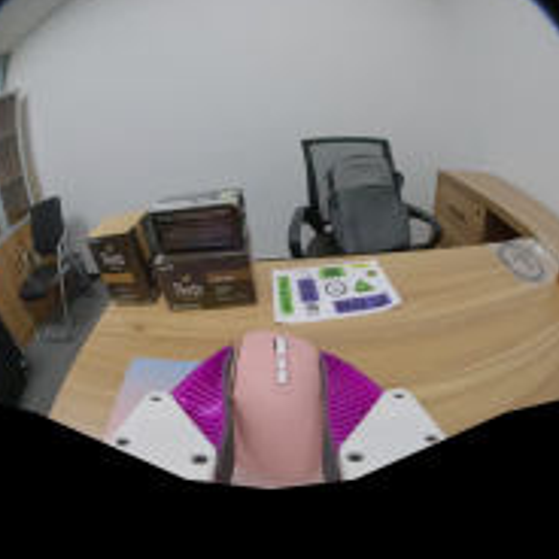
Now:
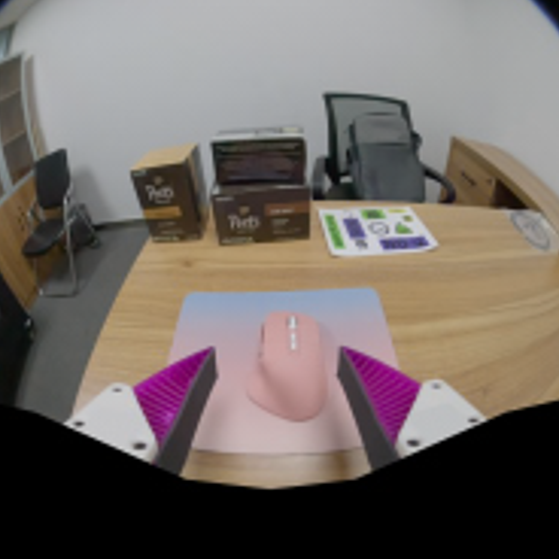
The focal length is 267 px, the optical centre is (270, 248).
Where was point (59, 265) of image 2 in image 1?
[54, 311]
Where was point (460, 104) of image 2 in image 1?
[446, 134]
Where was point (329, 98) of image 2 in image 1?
[307, 145]
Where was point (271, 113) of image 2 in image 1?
[255, 164]
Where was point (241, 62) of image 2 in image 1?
[222, 112]
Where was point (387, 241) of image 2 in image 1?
[342, 303]
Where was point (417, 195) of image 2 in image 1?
[401, 239]
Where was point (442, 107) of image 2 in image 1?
[427, 140]
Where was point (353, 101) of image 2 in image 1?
[332, 145]
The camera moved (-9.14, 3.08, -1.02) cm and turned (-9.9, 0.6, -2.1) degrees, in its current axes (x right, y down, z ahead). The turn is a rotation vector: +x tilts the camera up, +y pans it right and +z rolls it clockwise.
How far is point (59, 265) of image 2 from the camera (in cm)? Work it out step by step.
In image 1: (54, 311)
Lens distortion: too large to triangulate
Estimated depth ≈ 158.9 cm
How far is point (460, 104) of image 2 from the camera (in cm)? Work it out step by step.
In image 1: (446, 134)
Lens distortion: too large to triangulate
Estimated depth ≈ 122.9 cm
